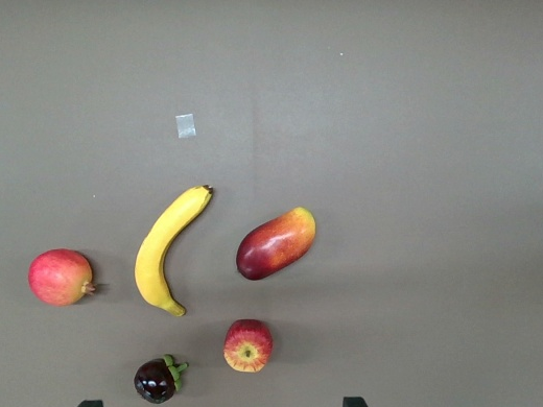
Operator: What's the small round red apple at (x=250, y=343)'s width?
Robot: roughly 6.4 cm
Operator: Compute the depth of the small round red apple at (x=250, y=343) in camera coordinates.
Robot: roughly 53.4 cm
